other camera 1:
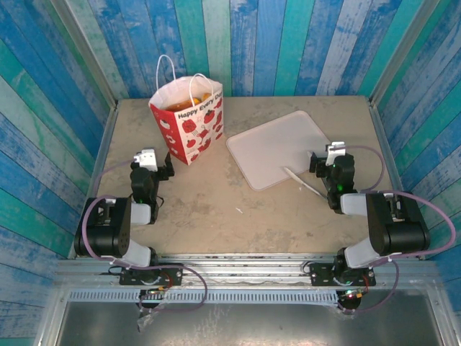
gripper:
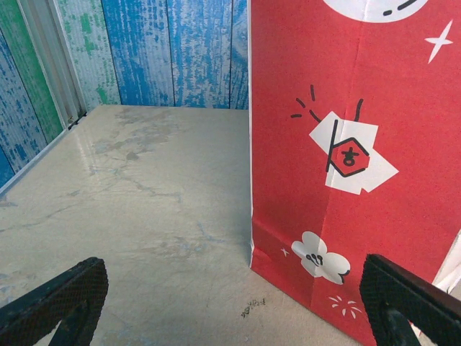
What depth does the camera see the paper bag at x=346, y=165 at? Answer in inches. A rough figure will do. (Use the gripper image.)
5 inches
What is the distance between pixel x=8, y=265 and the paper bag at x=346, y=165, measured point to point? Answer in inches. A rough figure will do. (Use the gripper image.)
10 inches
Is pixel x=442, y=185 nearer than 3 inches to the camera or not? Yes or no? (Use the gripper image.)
no
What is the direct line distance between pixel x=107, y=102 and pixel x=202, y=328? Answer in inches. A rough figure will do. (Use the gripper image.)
17 inches
